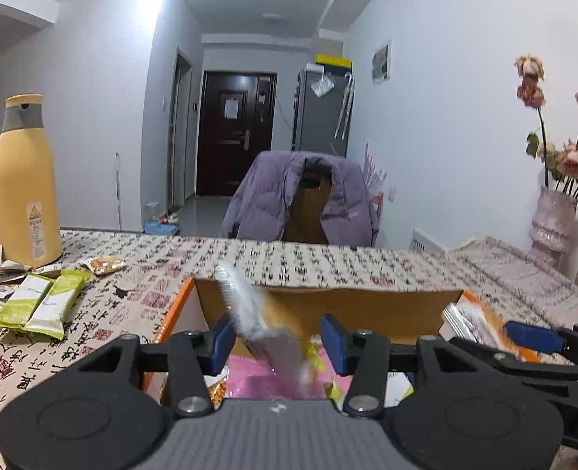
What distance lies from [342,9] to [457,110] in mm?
2199

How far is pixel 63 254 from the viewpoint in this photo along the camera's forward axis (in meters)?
0.436

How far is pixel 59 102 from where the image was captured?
6.478ft

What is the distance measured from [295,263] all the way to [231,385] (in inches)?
14.24

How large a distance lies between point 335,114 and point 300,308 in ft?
9.409

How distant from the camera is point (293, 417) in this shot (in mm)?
53

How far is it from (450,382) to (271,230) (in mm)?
1072

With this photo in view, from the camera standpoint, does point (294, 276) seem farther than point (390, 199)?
No

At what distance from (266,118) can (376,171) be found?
276.1 centimetres

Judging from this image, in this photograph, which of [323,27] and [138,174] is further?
[323,27]

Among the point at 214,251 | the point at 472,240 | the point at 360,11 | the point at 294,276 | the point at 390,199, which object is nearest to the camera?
the point at 294,276

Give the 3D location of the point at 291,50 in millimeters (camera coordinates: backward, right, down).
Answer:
(-3927, 64, -2908)

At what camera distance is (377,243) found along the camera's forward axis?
2.033 meters

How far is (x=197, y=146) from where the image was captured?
431.0 cm

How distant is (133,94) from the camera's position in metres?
2.107

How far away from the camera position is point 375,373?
0.238 feet

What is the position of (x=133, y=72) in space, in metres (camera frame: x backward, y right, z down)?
(-2.041, -1.368, -1.471)

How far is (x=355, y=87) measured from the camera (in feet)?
8.565

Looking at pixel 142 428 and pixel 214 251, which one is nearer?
pixel 142 428

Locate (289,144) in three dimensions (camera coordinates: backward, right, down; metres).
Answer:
(-4.493, 0.017, -1.438)

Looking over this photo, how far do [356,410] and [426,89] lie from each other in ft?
5.710

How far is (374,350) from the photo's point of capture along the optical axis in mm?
87

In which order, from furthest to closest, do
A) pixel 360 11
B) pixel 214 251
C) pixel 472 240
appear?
1. pixel 360 11
2. pixel 472 240
3. pixel 214 251
